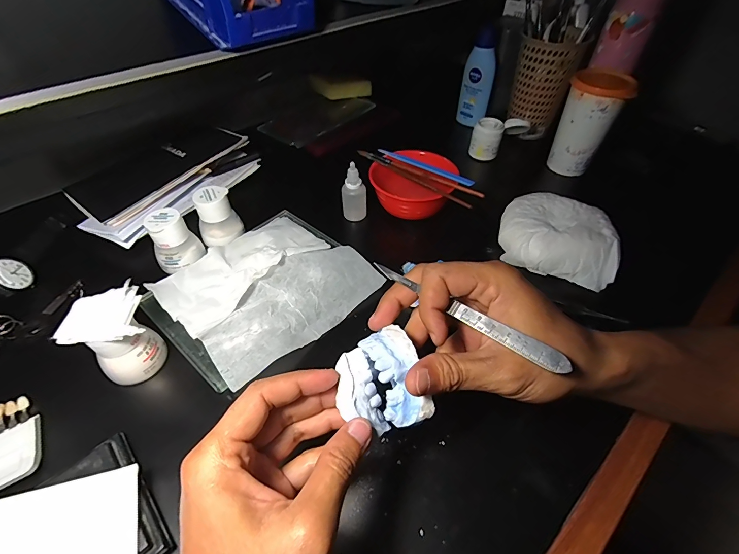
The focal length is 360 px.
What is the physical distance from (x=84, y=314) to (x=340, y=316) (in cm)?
21.3

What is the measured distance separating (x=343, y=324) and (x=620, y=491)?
0.837 ft

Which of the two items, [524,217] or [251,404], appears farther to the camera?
[524,217]

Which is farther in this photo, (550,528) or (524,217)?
(524,217)

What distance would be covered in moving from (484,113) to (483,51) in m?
0.092

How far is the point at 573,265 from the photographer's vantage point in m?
0.379

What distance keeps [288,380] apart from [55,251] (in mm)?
397

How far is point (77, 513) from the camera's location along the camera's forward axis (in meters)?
0.230

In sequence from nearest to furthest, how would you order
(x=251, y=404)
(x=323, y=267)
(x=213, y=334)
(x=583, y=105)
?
(x=251, y=404) → (x=213, y=334) → (x=323, y=267) → (x=583, y=105)

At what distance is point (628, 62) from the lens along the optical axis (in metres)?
0.504

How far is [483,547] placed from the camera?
0.239 metres

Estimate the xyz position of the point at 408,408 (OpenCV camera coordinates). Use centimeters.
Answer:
(2.4, 8.0, 22.0)

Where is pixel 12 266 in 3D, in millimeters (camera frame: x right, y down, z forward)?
(-375, -11, 376)

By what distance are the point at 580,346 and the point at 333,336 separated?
0.214m

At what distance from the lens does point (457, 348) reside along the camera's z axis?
25.7cm

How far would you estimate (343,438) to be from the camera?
0.198m

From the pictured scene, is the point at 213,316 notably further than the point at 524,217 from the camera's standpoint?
No

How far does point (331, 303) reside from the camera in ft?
1.206

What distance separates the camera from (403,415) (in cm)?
22.0

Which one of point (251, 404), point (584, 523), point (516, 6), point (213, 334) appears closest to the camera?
point (251, 404)

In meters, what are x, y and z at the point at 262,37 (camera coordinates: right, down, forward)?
(-0.108, -0.241, 0.361)

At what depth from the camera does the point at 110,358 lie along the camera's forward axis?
0.297 metres
